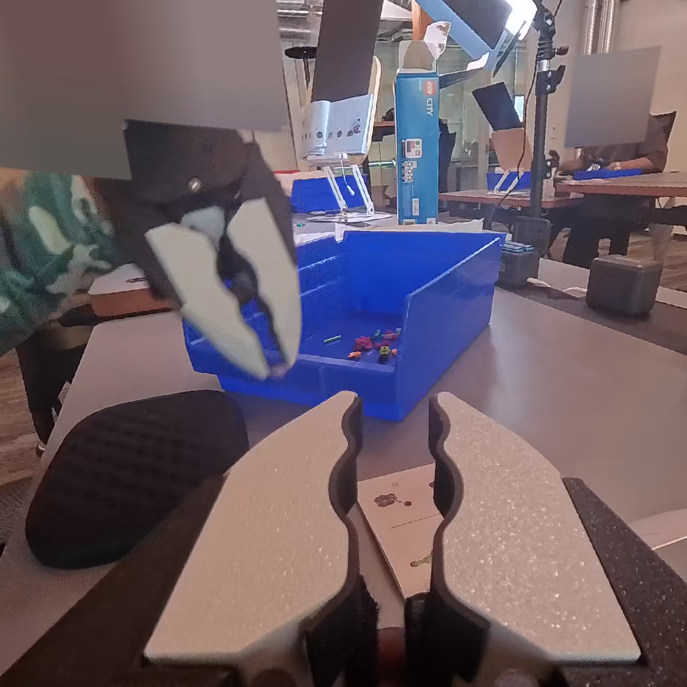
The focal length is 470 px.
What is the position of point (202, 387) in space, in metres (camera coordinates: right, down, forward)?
(-0.131, 0.047, 0.470)

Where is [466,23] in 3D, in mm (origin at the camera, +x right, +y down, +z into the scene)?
(212, -514, 866)

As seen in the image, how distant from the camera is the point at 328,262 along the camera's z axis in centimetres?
60.3

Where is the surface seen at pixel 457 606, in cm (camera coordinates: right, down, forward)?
(1.7, 3.9, 6.3)

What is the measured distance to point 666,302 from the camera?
23.19 inches

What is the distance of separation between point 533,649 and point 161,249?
0.260 meters

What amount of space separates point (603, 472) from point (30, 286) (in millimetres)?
417

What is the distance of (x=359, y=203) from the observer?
1495mm

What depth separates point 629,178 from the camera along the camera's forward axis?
7.378 ft

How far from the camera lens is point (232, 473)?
96 millimetres

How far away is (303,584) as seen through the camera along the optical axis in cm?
6.8

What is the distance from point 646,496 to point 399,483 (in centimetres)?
15.0

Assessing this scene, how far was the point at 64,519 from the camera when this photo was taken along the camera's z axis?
0.275 m

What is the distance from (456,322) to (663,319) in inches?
11.54

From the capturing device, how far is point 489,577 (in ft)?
0.218

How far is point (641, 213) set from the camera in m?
1.918
